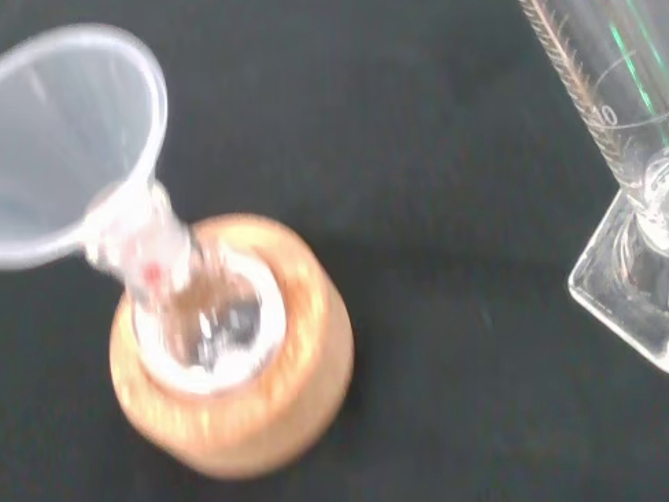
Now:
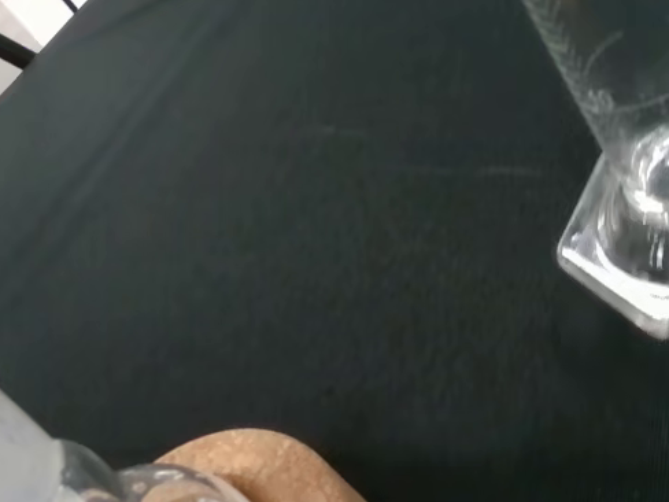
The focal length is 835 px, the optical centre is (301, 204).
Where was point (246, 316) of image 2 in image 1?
[213, 130]
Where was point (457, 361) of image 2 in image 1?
[369, 182]
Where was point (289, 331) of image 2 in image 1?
[250, 147]
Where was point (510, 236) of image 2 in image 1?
[408, 103]
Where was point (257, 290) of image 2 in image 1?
[220, 111]
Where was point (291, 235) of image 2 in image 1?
[244, 71]
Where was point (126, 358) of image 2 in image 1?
hidden
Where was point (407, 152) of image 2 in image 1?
[336, 20]
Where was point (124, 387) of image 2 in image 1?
hidden
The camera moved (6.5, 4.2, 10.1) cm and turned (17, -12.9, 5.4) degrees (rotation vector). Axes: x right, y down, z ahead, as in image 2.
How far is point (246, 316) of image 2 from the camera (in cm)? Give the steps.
Same point in image 1: (213, 130)
Lens distortion: small
Corrected for the turn = (213, 130) rotated by (-17, 12.9, -5.4) degrees = (408, 381)
Shift in x = 408 - 246 = 162 px
Pixels from centre = 408 - 301 = 107 px
Depth = (focal length × move right - pixels from centre × move ahead) / shift = (835 × 6.5 - 107 × 10.1) / 162 = (5427.5 - 1080.7) / 162 = 4346.8 / 162 = 26.8 cm
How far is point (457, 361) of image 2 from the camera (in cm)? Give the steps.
Same point in image 1: (369, 182)
Lens distortion: small
Corrected for the turn = (369, 182) rotated by (-17, 12.9, -5.4) degrees = (582, 425)
Shift in x = 582 - 457 = 125 px
Pixels from centre = 582 - 301 = 281 px
Depth = (focal length × move right - pixels from centre × move ahead) / shift = (835 × 6.5 - 281 × 10.1) / 125 = (5427.5 - 2838.1) / 125 = 2589.4 / 125 = 20.7 cm
